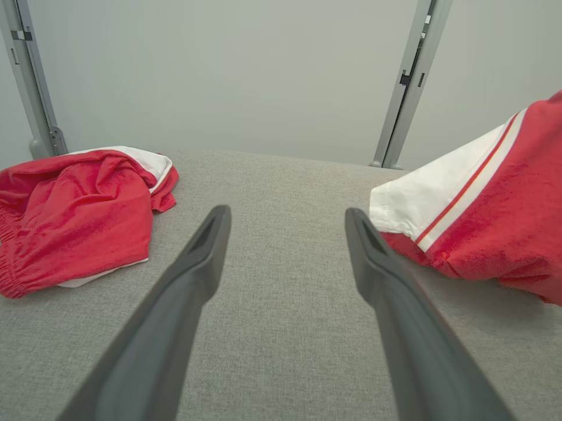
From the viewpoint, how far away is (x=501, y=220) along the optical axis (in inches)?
9.05

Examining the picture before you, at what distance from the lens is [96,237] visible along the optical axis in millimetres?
242

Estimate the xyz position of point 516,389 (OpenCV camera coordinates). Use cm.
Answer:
(17.1, 13.0, 20.3)

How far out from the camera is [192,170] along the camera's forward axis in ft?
1.349

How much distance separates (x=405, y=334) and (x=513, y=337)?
0.250 m

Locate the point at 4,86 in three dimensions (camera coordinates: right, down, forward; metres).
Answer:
(-0.624, -0.279, 0.598)

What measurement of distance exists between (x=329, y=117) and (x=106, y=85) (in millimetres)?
627

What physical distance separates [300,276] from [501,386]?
0.169m

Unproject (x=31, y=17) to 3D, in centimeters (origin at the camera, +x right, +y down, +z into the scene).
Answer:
(-63.4, -49.1, 66.7)

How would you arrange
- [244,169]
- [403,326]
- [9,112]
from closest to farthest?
1. [403,326]
2. [244,169]
3. [9,112]

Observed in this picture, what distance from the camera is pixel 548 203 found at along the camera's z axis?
8.40 inches

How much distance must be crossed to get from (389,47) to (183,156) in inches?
23.30

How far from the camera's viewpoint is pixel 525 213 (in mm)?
221

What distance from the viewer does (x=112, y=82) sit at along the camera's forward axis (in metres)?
0.757

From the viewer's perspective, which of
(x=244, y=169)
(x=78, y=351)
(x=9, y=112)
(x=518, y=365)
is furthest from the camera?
(x=9, y=112)

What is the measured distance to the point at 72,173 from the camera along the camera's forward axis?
28.8 centimetres

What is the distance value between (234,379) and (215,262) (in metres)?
0.145

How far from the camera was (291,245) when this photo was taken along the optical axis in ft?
0.960

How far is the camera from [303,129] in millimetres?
821

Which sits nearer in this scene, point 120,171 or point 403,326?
point 403,326

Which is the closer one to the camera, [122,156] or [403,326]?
[403,326]

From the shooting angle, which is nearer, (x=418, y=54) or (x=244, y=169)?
(x=244, y=169)

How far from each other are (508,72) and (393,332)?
945 mm
